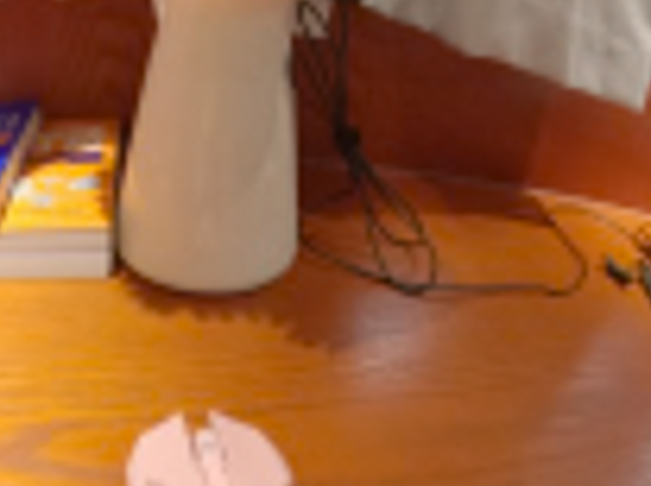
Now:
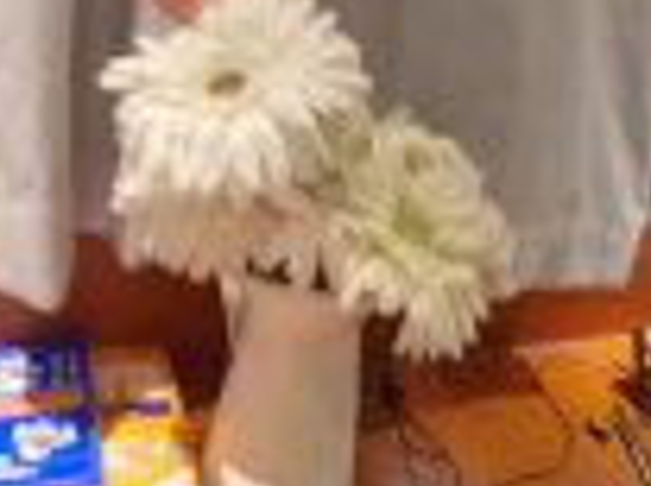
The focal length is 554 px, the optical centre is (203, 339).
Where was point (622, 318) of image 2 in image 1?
[648, 184]
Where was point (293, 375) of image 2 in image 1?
[202, 57]
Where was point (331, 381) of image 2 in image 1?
[250, 71]
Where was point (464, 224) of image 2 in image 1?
out of view
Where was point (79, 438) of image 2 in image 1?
out of view
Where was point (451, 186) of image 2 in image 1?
out of view
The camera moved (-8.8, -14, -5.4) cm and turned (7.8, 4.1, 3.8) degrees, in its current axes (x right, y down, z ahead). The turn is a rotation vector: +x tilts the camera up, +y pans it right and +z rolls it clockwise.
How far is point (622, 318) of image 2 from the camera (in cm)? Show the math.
Match in image 1: (648, 184)
Lens distortion: too large to triangulate
Depth by eye: about 71.8 cm
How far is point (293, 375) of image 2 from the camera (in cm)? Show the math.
Match in image 1: (202, 57)
Lens distortion: too large to triangulate
Depth by eye: about 35.2 cm
